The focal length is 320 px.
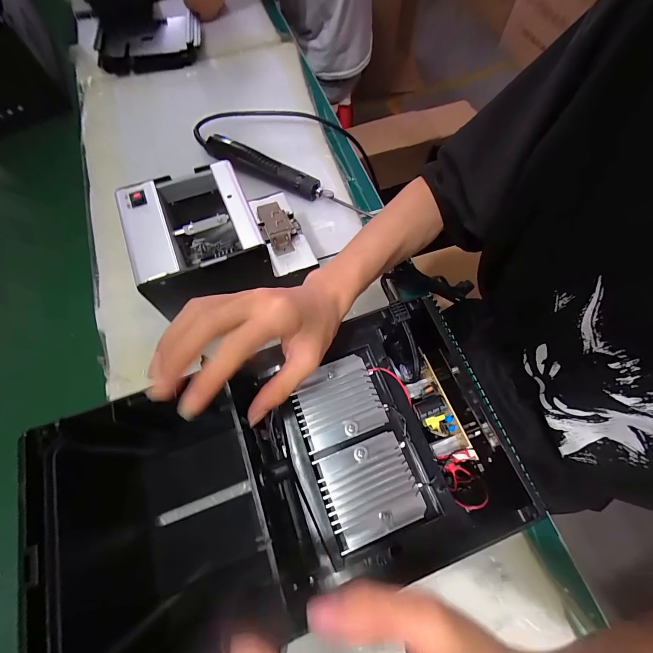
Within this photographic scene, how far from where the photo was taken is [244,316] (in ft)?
0.67

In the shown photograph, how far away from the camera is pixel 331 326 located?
24.9cm

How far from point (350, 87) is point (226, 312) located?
1102 mm

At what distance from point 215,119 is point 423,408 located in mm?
562

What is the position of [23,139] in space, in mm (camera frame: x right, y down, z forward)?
(-603, -371, 638)

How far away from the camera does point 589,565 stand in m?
0.99

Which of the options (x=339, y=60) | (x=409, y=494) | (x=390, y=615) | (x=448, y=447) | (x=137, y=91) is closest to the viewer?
(x=390, y=615)

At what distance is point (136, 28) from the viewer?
2.486 feet

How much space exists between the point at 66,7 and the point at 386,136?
2.850 feet

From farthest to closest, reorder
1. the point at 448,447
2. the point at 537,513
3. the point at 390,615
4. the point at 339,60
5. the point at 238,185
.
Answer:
the point at 339,60 → the point at 238,185 → the point at 448,447 → the point at 537,513 → the point at 390,615

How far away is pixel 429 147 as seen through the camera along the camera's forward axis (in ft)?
3.31

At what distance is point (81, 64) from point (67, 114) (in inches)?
4.00

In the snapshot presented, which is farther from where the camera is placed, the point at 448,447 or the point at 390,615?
the point at 448,447

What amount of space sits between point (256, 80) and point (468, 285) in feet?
1.83

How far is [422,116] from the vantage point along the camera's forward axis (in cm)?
108.9

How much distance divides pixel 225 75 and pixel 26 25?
341 millimetres

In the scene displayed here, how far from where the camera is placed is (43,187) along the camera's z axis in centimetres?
71.9

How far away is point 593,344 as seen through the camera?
0.26 meters

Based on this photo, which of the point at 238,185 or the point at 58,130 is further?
the point at 58,130

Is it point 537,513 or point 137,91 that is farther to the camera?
point 137,91

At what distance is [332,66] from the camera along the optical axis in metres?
0.96

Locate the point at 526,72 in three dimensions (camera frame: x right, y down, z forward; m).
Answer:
(0.149, -0.189, 0.240)

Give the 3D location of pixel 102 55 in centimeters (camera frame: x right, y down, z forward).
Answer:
(-43.5, -52.8, 62.4)
